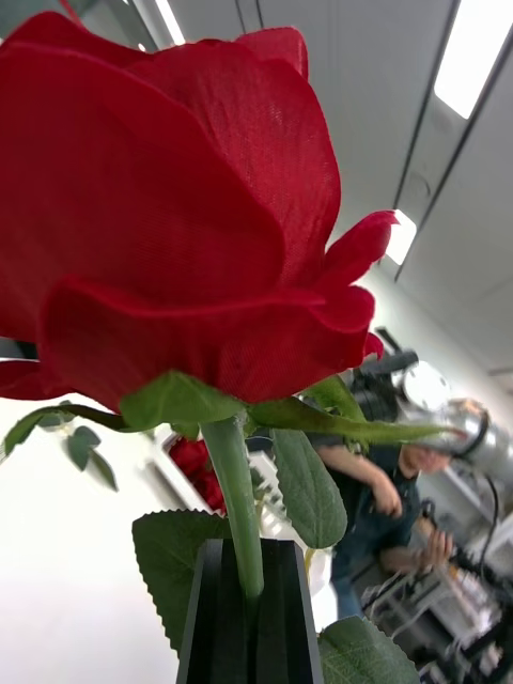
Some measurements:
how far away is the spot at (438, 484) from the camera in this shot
5.183 metres
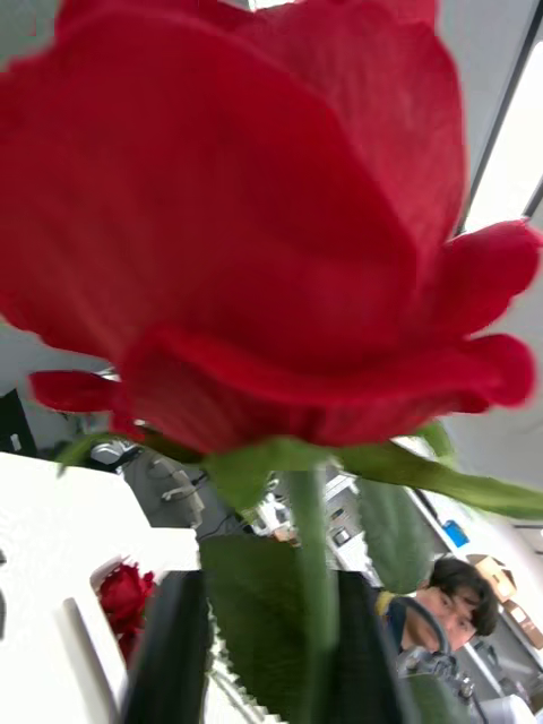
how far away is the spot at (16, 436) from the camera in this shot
2.024 metres
